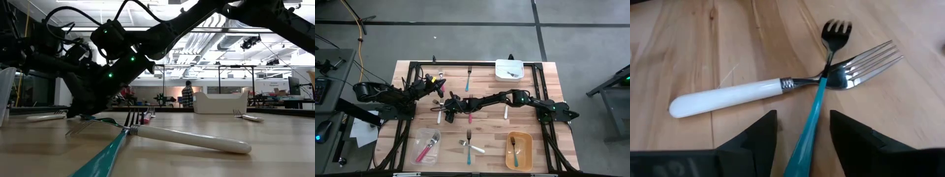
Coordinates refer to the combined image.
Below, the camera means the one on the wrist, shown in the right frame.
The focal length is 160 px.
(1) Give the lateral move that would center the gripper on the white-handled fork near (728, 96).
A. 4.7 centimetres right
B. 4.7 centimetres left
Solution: B
